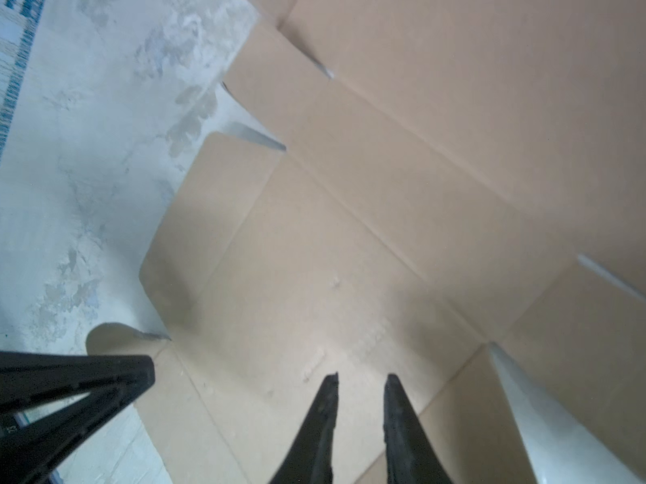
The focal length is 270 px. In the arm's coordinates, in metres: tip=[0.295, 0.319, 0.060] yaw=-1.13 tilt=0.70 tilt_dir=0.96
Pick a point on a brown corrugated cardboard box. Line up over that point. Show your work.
Brown corrugated cardboard box: at (492, 143)
Going straight down, the gripper lands at: (392, 358)
Gap right in the picture ≈ 0.050 m
Gap up in the picture ≈ 0.094 m
Picture right, in the arm's axes = (cos(yaw), sin(yaw)) = (cos(-1.13), sin(-1.13)) = (0.427, -0.904)
Picture up, in the arm's axes = (-sin(yaw), cos(yaw)) = (0.904, 0.427)
Move = gap right × picture right + gap up × picture up = 0.050 × (0.427, -0.904) + 0.094 × (0.904, 0.427) = (0.106, -0.005) m
Target = tip + move = (0.295, 0.319) + (0.106, -0.005) = (0.401, 0.314) m
Length of the move = √(0.106² + (-0.005)²) = 0.106 m
Lined up before the move (within 0.02 m)? 0.106 ≥ 0.02, so no
